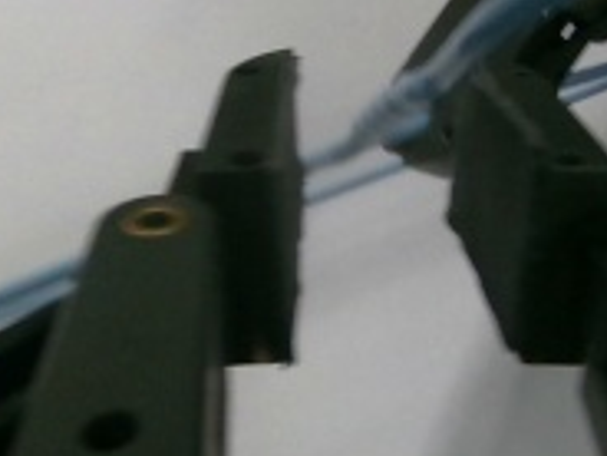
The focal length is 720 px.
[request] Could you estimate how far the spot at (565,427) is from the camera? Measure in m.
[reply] 0.224
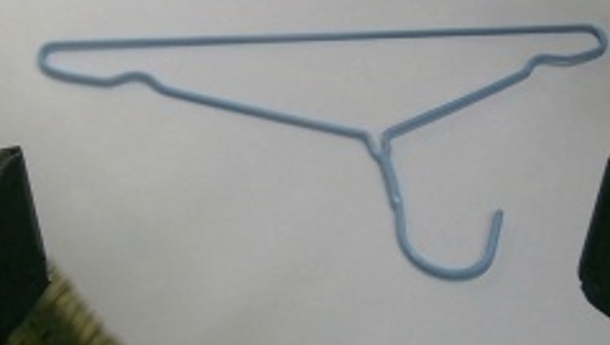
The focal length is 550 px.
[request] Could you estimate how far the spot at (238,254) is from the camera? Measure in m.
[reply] 0.264
